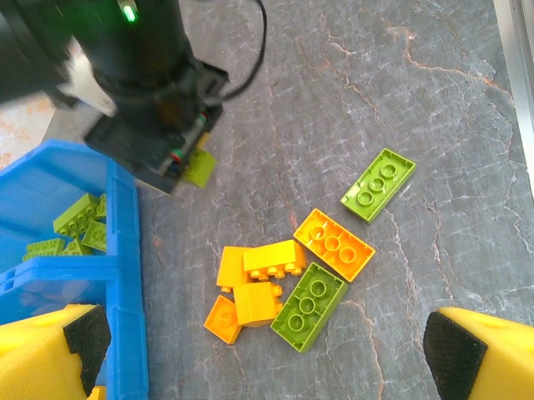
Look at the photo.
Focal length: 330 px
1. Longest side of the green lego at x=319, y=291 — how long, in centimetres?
My estimate is 6.4 centimetres.
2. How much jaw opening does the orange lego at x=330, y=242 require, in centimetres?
Around 3.3 centimetres across.
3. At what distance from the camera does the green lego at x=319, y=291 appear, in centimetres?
Its depth is about 27.3 centimetres.
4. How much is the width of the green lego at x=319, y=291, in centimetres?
I'd put it at 3.5 centimetres.
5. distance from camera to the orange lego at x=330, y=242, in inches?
Looks like 10.9 inches.
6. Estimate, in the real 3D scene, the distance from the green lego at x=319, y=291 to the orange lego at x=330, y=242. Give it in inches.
Somewhere around 1.7 inches.
